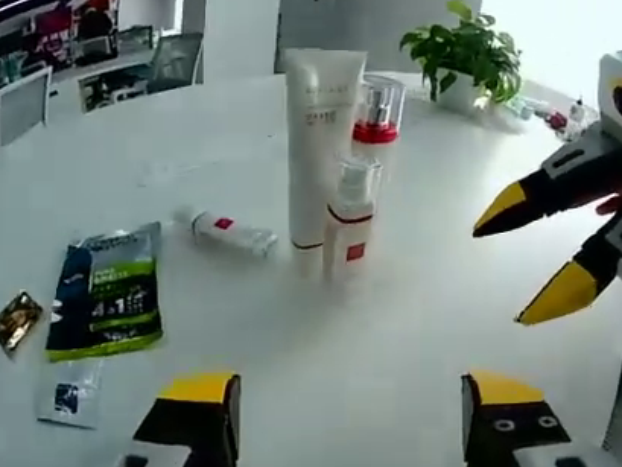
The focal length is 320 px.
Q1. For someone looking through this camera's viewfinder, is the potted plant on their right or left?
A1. right

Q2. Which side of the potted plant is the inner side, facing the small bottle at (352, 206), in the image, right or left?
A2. left

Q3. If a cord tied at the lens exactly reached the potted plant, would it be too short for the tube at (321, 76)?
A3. no

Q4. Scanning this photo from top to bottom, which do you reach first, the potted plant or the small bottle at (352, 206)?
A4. the potted plant

